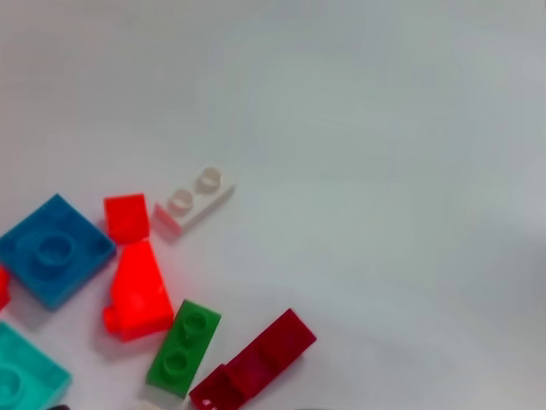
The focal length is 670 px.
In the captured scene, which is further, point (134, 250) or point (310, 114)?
point (310, 114)

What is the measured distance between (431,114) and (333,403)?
0.150m

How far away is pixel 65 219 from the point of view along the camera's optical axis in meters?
0.257

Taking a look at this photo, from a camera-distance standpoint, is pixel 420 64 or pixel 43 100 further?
pixel 420 64

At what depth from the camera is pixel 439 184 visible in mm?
308

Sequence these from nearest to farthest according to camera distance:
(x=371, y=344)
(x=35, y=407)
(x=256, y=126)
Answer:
(x=35, y=407), (x=371, y=344), (x=256, y=126)

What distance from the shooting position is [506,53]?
0.357m

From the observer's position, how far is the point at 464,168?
0.315 m

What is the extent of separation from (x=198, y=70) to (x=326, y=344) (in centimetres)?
14.0

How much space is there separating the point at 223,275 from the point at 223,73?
0.336ft

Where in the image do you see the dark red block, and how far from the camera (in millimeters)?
(253, 367), 244 millimeters

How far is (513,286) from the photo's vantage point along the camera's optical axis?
0.289 m

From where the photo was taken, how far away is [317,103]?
0.318 meters

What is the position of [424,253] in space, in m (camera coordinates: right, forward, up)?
(0.065, 0.289, -0.021)

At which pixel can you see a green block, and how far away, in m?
(182,344), 0.243 m

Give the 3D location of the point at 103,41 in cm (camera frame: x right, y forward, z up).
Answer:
(-7.8, 31.3, 7.5)

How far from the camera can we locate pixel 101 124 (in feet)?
0.956

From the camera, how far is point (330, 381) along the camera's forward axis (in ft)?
0.836

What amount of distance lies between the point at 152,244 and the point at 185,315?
3.8cm
